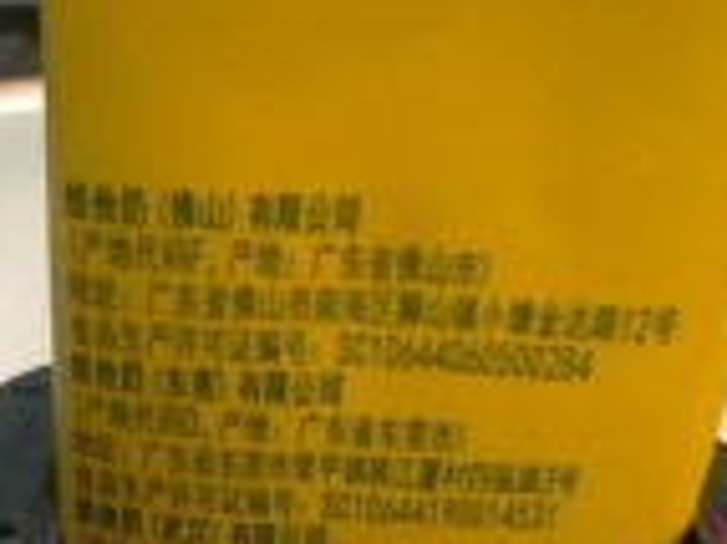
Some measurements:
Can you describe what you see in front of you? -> A yellow package with several lines of dark Chinese text fills most of the view. The image is somewhat blurry, and dark objects are partly visible at the lower left and lower right. A pale area shows along the left edge.
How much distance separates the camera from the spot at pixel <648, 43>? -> about 6.7 centimetres
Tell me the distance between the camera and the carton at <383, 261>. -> about 6.9 centimetres
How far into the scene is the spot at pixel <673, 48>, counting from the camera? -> about 6.7 centimetres
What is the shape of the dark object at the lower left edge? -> Rounded along its top
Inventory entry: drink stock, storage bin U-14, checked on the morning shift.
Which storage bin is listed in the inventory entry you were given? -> The entry lists storage bin U-14.
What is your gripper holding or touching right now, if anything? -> I can't tell for certain, but dark parts that may be my gripper show at the lower edges on either side of the yellow package.
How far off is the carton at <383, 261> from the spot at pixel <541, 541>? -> about 2.4 centimetres
